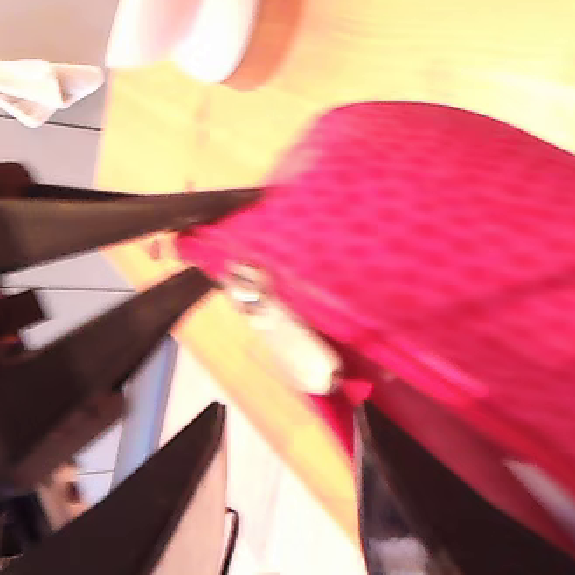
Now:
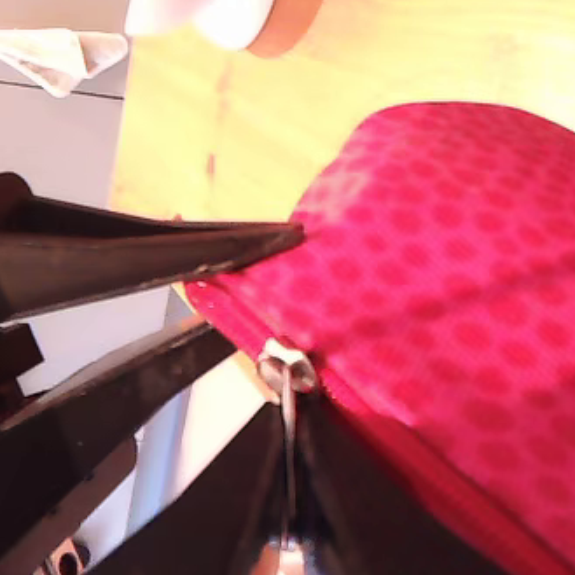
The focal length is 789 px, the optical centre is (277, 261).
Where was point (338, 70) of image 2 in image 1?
[309, 102]
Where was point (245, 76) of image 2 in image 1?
[222, 107]
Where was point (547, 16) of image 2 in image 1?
[498, 55]
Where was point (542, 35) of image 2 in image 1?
[494, 72]
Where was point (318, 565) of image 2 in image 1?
on the gripper
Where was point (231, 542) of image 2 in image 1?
on the gripper
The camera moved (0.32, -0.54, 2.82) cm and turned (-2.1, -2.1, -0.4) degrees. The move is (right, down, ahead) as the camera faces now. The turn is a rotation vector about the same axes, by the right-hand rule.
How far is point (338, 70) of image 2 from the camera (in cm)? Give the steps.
Match in image 1: (309, 102)
Lens distortion: small
With the camera's turn undone = (309, 102) rotated by (2.1, 2.1, 0.4) degrees = (340, 72)
Shift in x = 340 - 338 = 2 px, too small to triangulate
Depth ~ 48.8 cm
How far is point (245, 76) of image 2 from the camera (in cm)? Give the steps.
Match in image 1: (222, 107)
Lens distortion: small
With the camera's turn undone = (222, 107) rotated by (2.1, 2.1, 0.4) degrees = (252, 77)
Shift in x = 252 - 245 = 7 px, too small to triangulate
Depth ~ 60.2 cm
